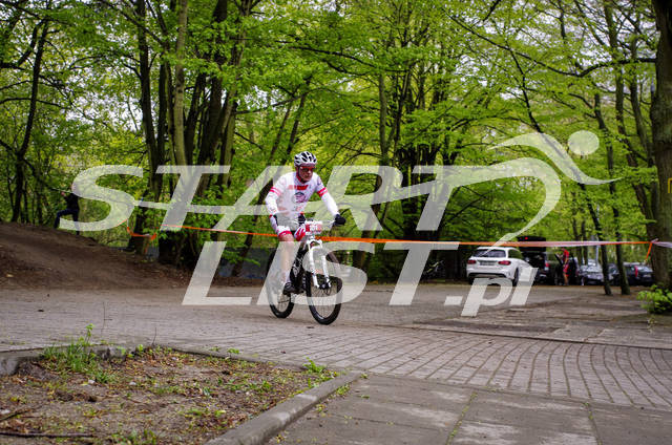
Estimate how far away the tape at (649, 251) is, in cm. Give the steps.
Endpoints: (654, 239), (645, 261)
Physical size ≈ 40.3 cm
Size in pixels = √((654 − 645)² + (261 − 239)²) = 24 px
Focal length ≈ 970 px
Depth = focal length × physical size ÷ size in pixels = 970 × 40.3 ÷ 24 = 1628.8 cm
